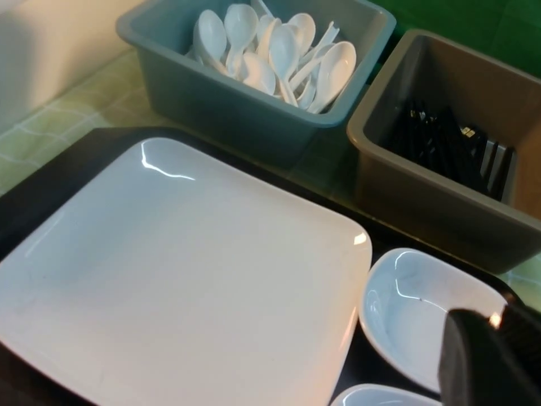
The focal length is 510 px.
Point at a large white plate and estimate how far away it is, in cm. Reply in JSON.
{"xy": [173, 298], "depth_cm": 37.8}
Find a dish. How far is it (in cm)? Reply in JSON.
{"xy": [418, 286], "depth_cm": 42.9}
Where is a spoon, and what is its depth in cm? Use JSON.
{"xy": [341, 57], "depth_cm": 55.2}
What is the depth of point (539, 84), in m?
0.566
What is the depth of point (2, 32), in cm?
40.4
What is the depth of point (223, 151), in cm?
48.8
